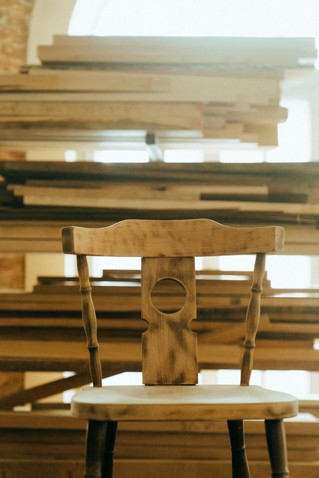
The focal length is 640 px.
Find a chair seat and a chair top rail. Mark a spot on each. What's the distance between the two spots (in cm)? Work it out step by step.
Chair seat: at (181, 404), depth ~ 103.3 cm
Chair top rail: at (171, 240), depth ~ 127.6 cm
Difference across the image ~ 26.6 cm
Depth difference = 127.6 - 103.3 = 24.3 cm
Distance = sqrt(difference across the image**2 + depth difference**2) = sqrt(26.6**2 + 24.3**2) = 36.0 cm
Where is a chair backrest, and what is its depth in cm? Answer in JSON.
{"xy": [179, 266], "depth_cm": 128.4}
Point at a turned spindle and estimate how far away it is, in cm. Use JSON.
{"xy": [253, 318], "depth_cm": 122.9}
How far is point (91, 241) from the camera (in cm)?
119.6
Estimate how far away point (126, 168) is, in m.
1.592
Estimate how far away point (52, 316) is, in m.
1.614
